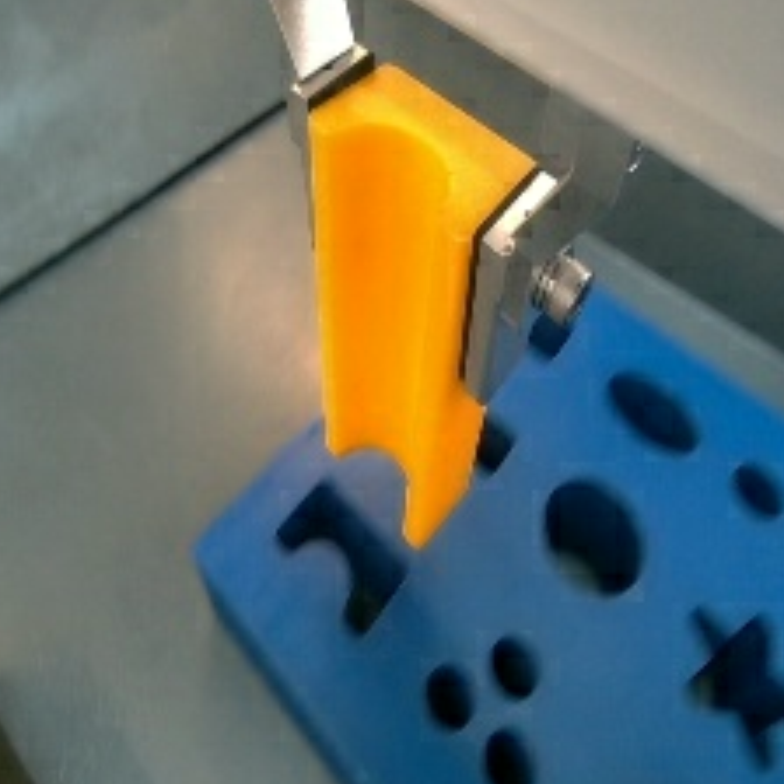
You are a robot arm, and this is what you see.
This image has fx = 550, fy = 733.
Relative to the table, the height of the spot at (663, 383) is 4.9 centimetres.
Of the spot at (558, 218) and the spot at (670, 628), the spot at (670, 628) is lower.
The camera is 25.4 centimetres above the table.
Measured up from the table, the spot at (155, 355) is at 0.0 centimetres.
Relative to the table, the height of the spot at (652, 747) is 5.0 centimetres.
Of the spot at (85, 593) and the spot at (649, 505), the spot at (649, 505) is higher.
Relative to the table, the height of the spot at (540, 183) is 19.5 centimetres.
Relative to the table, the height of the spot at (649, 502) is 5.0 centimetres.
